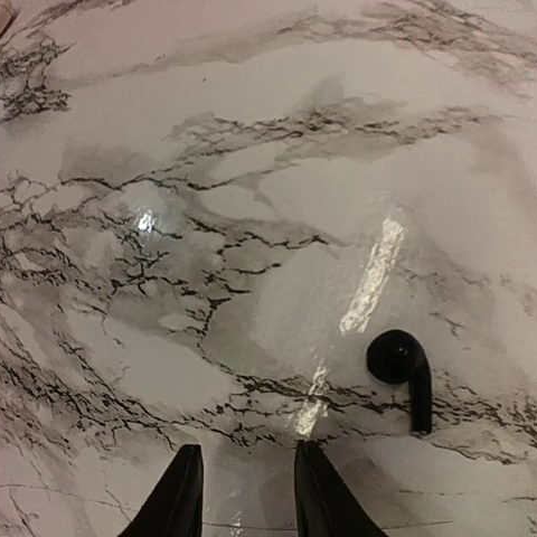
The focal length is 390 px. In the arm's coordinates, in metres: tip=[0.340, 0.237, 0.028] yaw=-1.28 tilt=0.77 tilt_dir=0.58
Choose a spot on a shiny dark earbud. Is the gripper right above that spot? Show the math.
Shiny dark earbud: pixel (396, 358)
Spot straight below the gripper: (266, 447)
Gap right in the picture ≈ 0.040 m
Gap up in the picture ≈ 0.027 m
Picture right, in the arm's axes = (cos(yaw), sin(yaw)) = (cos(-1.28), sin(-1.28)) = (0.287, -0.958)
Picture up, in the arm's axes = (-sin(yaw), cos(yaw)) = (0.958, 0.287)
Move = gap right × picture right + gap up × picture up = 0.040 × (0.287, -0.958) + 0.027 × (0.958, 0.287) = (0.037, -0.031) m
Target = tip + move = (0.340, 0.237) + (0.037, -0.031) = (0.377, 0.206) m
Distance to move = √(0.037² + (-0.031)²) = 0.048 m
Lined up (within 0.02 m)? 0.048 ≥ 0.02, so no
